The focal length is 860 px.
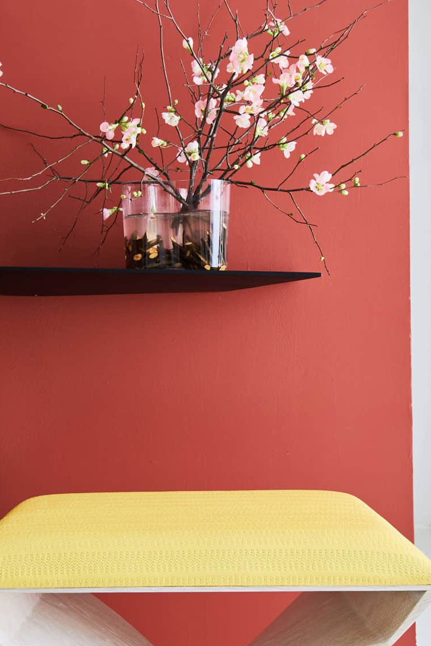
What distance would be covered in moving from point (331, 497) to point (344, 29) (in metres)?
1.21

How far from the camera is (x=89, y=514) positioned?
52.5 inches

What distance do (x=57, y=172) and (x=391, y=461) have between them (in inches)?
43.0

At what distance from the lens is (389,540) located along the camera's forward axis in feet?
3.87

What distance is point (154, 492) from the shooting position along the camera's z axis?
160 centimetres

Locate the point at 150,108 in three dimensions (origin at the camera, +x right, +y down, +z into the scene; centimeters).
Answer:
(-16, -53, 213)

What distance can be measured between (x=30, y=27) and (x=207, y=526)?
144cm

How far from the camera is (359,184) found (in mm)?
2134

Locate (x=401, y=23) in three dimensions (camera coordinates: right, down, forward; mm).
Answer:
(457, -739, 2142)

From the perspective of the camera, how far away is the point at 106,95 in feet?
6.99

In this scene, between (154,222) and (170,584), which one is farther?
(154,222)

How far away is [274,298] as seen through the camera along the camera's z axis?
213 cm

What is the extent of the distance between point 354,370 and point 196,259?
535 mm

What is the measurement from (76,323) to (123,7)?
2.61ft

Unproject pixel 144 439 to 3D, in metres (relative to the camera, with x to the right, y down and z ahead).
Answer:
(-0.18, 0.29, 2.11)

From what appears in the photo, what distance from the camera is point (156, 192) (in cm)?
188

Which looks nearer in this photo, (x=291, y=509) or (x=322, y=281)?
(x=291, y=509)

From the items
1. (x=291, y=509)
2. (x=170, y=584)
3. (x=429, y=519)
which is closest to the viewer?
(x=170, y=584)

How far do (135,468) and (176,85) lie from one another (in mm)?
954

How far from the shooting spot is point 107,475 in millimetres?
2104

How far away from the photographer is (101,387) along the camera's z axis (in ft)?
6.91

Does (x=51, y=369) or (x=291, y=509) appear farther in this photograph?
(x=51, y=369)

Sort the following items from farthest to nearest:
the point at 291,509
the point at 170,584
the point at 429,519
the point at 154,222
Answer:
1. the point at 429,519
2. the point at 154,222
3. the point at 291,509
4. the point at 170,584
